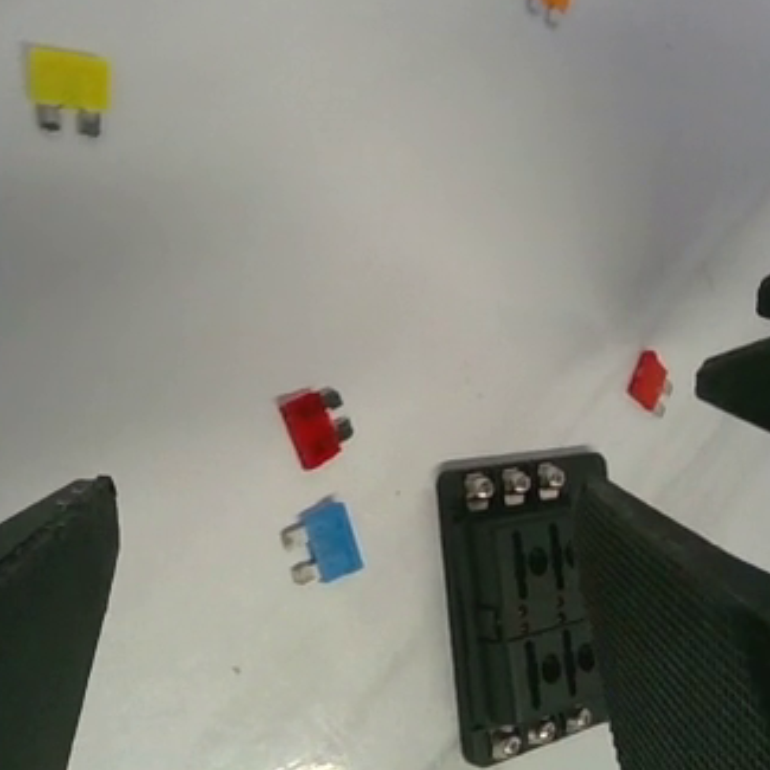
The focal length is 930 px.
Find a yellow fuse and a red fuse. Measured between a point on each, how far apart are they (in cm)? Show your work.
Yellow fuse: at (67, 79), depth ≈ 22.0 cm
Red fuse: at (321, 434), depth ≈ 24.8 cm
Difference in the image plane ≈ 10.5 cm
Depth difference = 24.8 − 22.0 = 2.8 cm
Total distance = √(difference in the image plane² + depth difference²) = √(10.5² + 2.8²) = 10.9 cm
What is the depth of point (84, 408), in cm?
21.5
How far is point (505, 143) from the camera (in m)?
0.303
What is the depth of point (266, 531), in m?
0.239
